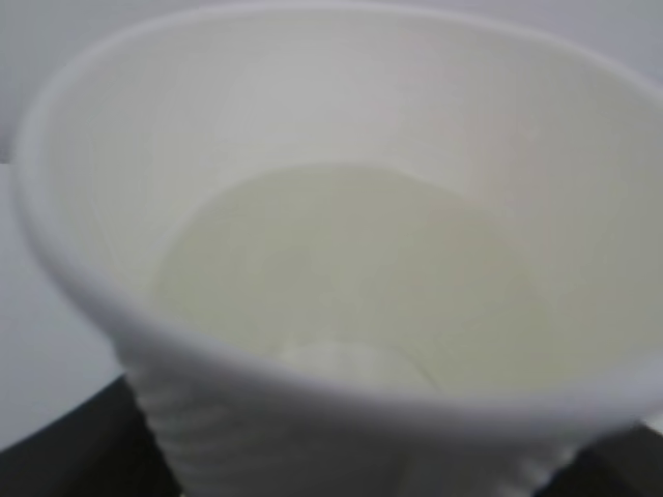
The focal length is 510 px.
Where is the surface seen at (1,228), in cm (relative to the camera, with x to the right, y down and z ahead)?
(-13.8, -0.1, 21.5)

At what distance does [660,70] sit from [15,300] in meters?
0.335

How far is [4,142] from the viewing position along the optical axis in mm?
274

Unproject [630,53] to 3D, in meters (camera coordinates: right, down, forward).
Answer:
(0.164, -0.098, 0.283)

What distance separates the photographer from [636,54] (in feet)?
0.928

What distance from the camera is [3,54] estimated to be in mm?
251

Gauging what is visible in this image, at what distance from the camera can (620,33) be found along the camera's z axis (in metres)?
0.275

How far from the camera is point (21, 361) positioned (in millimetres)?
164

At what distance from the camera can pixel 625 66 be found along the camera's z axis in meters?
0.286

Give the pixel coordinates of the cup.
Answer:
(343, 259)

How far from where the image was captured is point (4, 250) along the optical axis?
206 millimetres

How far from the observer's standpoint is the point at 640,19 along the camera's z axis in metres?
0.271
